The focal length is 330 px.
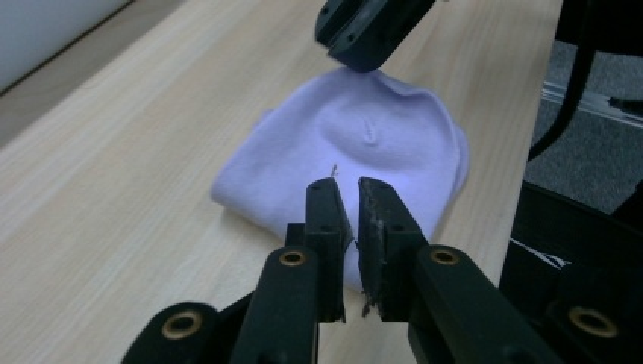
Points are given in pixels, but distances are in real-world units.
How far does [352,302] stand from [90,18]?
8.88 inches

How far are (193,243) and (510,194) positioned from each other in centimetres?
14.6

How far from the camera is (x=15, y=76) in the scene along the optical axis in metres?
0.179

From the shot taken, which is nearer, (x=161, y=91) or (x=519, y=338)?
(x=519, y=338)

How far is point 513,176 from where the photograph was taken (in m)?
0.160

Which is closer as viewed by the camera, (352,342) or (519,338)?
(519,338)

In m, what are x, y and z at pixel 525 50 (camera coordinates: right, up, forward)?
(0.131, 0.085, 0.210)

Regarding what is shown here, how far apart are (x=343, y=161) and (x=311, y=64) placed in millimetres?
88

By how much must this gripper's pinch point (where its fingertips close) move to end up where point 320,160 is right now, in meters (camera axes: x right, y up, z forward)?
(-0.010, 0.017, 0.024)

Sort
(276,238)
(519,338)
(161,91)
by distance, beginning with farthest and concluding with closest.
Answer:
(161,91), (276,238), (519,338)

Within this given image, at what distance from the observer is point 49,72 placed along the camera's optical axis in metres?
0.190

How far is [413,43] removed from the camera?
21.2cm

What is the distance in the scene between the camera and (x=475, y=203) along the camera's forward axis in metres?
0.152

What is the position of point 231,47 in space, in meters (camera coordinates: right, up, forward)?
(-0.056, 0.084, 0.205)

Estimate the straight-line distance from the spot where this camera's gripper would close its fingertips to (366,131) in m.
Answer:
0.038

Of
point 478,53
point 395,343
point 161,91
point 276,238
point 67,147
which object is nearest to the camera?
point 395,343

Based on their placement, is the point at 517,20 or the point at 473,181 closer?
the point at 473,181

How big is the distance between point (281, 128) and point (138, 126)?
8.8cm

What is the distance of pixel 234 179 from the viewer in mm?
125

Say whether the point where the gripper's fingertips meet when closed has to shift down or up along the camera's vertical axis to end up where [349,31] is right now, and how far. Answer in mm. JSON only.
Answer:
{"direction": "up", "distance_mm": 66}

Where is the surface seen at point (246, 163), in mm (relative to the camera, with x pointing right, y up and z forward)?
(-29, 7, 127)

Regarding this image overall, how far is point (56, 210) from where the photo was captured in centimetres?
14.5

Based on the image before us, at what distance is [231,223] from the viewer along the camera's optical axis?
0.144 meters

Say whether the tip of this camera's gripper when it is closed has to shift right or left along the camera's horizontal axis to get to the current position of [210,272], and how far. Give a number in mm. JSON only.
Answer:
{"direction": "left", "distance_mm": 55}

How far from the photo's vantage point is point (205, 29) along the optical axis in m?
0.214

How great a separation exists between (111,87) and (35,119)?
0.131 feet

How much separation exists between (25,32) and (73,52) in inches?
1.03
